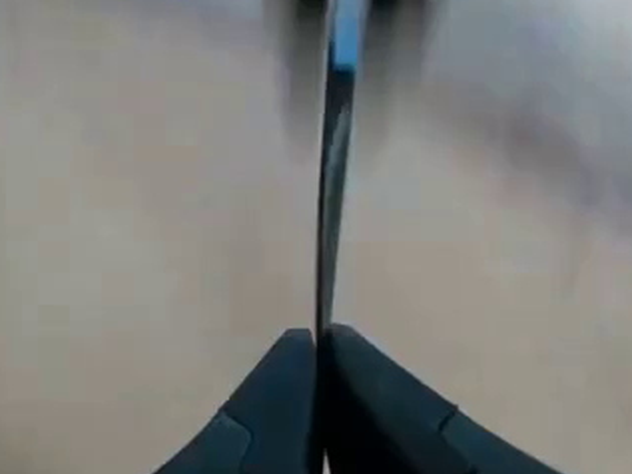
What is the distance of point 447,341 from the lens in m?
0.153

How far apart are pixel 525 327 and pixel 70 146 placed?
11.3 centimetres

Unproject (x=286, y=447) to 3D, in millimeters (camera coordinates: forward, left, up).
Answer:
(65, 3, -21)

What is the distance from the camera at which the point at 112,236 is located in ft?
0.440

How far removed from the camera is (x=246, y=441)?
0.214 feet

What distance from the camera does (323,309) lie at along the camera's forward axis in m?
0.148

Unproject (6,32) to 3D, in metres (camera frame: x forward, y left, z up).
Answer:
(0.134, 0.066, 0.044)

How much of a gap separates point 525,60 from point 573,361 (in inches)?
2.99

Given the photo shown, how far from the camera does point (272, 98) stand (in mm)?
149

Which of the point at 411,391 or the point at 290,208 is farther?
the point at 290,208

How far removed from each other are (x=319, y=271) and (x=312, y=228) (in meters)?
0.010

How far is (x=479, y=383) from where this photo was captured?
0.503 ft

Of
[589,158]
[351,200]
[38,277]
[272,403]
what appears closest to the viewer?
[272,403]

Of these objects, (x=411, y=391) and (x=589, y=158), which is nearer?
(x=411, y=391)

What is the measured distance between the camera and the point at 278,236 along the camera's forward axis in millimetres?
145

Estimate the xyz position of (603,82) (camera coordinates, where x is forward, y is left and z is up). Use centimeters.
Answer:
(17.5, -7.4, 4.0)

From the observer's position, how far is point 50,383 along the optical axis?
0.415 ft

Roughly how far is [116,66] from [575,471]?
5.57 inches

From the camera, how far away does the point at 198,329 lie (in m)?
0.137

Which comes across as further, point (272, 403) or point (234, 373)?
point (234, 373)

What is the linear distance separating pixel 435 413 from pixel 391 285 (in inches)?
3.02

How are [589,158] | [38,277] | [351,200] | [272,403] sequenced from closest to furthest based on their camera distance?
[272,403], [38,277], [351,200], [589,158]

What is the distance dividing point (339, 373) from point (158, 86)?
0.277 ft
